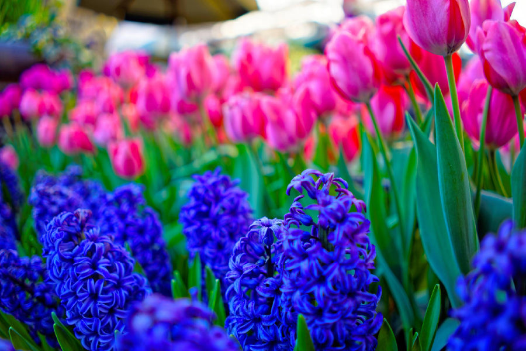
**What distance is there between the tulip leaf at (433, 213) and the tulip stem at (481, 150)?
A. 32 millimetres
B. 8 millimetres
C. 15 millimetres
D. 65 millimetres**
D.

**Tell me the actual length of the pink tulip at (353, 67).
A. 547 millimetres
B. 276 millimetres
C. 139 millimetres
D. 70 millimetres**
D.

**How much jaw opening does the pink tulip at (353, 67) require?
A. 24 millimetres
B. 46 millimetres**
B.

